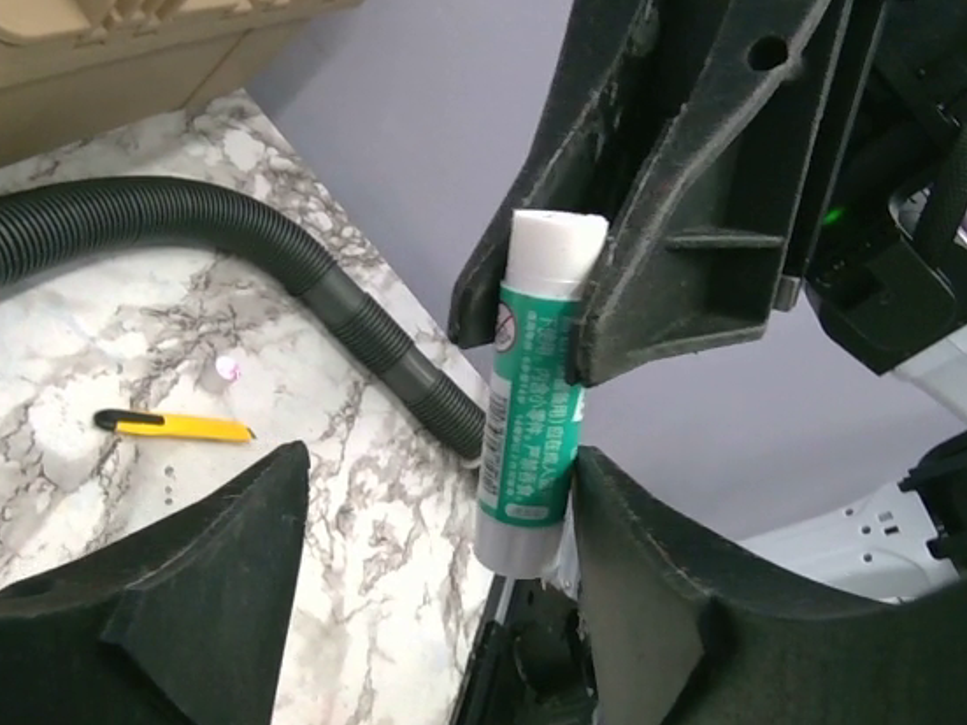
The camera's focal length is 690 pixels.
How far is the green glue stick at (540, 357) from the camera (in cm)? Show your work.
Physical size ≈ 7.4 cm
Edges: (511, 576), (560, 212)
Size in pixels = √((560 - 511)² + (576 - 212)²) = 367 px
Depth = focal length × physical size / size in pixels = 690 × 7.4 / 367 = 13.9 cm
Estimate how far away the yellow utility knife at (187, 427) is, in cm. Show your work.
Physical size ≈ 10.3 cm
Edges: (93, 419), (252, 433)
Size in pixels = √((252 - 93)² + (433 - 419)²) = 160 px
Depth = focal length × physical size / size in pixels = 690 × 10.3 / 160 = 44.4 cm
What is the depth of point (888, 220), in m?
0.241
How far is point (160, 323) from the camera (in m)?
0.473
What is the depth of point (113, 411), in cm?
40.8
